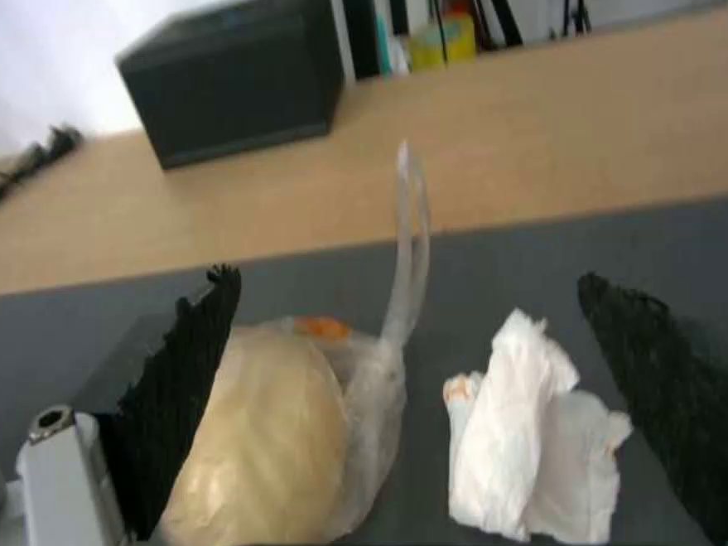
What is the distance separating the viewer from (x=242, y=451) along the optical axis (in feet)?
0.426

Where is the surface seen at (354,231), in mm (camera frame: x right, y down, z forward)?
(-7, -23, 302)

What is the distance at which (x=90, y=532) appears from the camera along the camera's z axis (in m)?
0.056

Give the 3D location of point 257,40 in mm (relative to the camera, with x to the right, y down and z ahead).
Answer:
(-102, -167, 389)

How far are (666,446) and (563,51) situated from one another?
0.429 meters

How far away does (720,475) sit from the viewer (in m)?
0.070

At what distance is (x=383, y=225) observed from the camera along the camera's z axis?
0.298 m

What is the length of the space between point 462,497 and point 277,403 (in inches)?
2.74

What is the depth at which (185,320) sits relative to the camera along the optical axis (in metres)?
0.092

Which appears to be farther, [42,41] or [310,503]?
[42,41]

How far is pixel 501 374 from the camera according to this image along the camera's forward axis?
14.5 centimetres

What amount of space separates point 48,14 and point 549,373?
2.292 ft

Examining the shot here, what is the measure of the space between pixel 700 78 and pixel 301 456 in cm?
38.9

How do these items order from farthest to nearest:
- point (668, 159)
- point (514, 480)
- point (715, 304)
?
1. point (668, 159)
2. point (715, 304)
3. point (514, 480)

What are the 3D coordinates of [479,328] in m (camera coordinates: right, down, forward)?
(0.061, 0.022, 0.212)

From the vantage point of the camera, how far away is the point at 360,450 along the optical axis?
161mm

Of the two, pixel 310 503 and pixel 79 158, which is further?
pixel 79 158

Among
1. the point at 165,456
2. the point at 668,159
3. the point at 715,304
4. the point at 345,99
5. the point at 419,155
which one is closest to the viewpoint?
the point at 165,456

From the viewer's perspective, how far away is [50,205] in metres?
0.477

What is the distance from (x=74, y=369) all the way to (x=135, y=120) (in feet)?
1.370

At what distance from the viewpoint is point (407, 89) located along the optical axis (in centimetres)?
45.9

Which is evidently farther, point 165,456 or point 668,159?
point 668,159

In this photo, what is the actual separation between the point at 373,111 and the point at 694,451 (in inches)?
15.89
